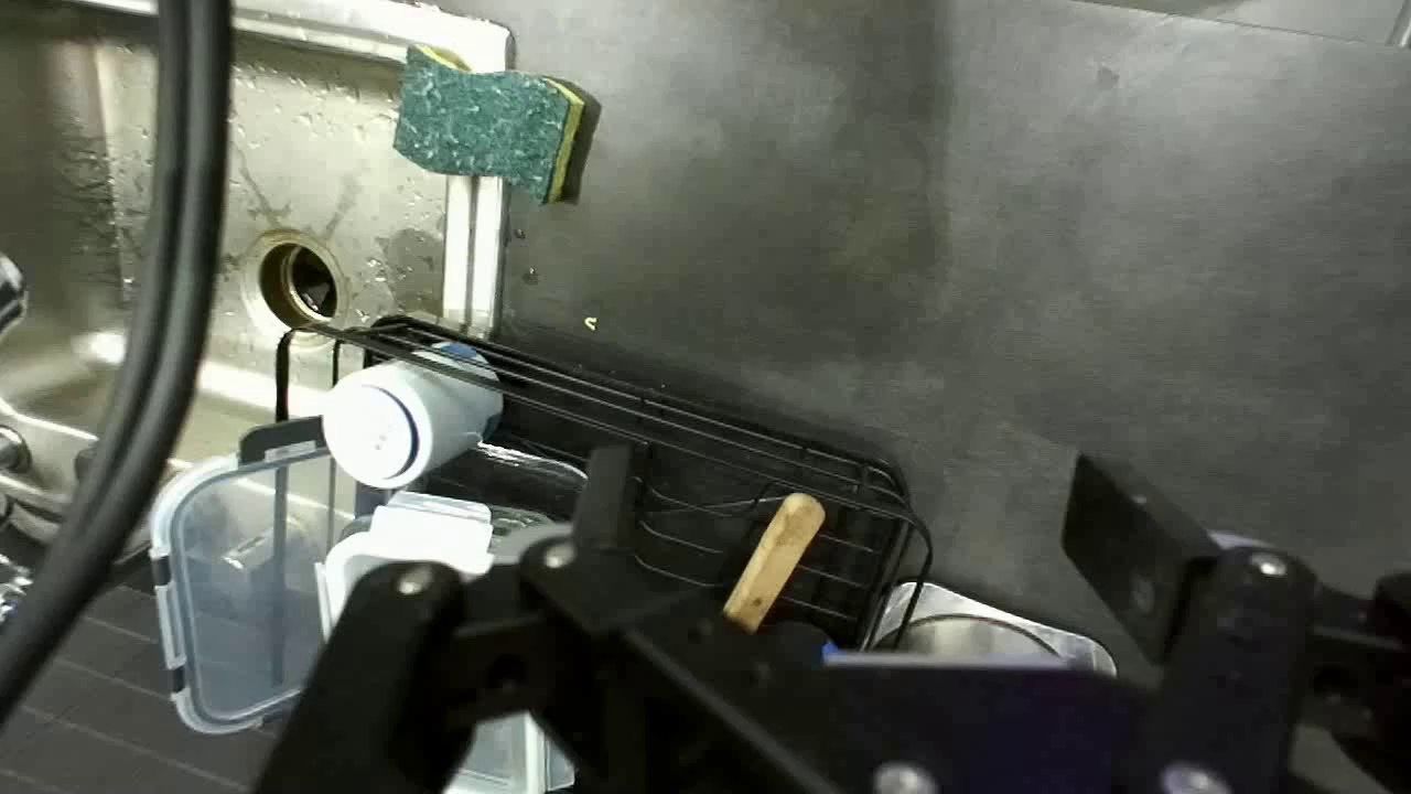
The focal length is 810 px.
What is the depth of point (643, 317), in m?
0.555
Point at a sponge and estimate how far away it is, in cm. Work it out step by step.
Position in the image: (486, 125)
Edges: (399, 101), (587, 151)
Apparent span = √((587 − 399)² + (151 − 101)²) = 195 px
Physical span ≈ 12.0 cm
Depth = focal length × physical span ÷ apparent span = 810 × 12.0 ÷ 195 = 49.8 cm
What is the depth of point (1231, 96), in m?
0.429
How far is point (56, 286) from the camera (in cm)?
78.9
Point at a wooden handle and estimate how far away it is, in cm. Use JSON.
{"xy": [776, 560], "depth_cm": 50.4}
